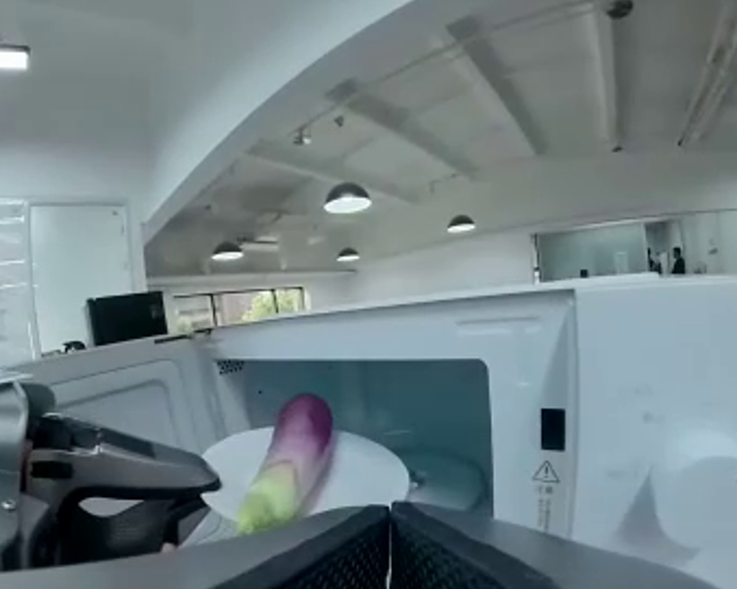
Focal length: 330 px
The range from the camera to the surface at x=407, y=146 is 4.8 m.
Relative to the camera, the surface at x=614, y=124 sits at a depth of 3.8 m.
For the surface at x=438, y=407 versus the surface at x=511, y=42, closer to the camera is the surface at x=438, y=407.
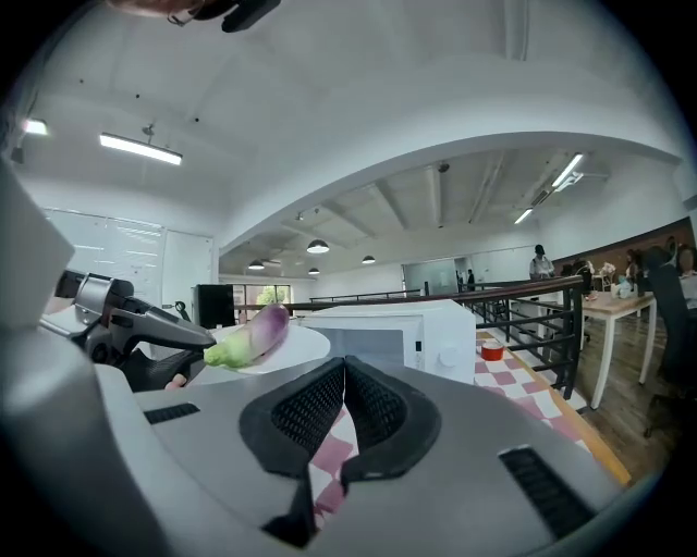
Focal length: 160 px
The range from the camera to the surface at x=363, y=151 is 1.3 m.
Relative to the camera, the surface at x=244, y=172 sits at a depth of 2.6 m.
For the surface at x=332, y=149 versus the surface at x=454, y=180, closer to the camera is the surface at x=332, y=149.
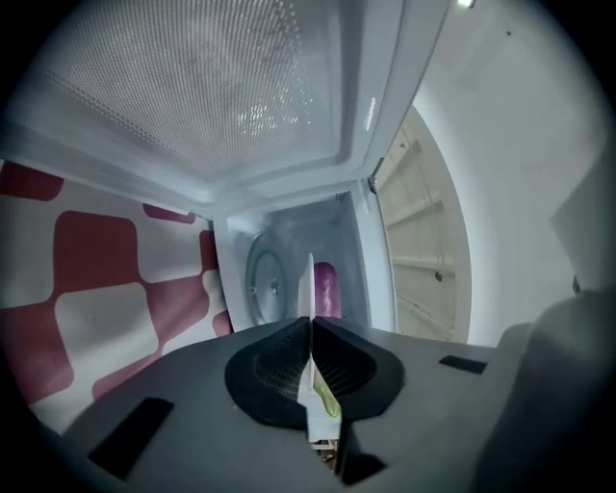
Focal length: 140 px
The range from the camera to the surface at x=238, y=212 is 0.2 m.
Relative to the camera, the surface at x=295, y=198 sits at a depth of 0.2 m.
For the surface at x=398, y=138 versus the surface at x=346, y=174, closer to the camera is the surface at x=346, y=174.
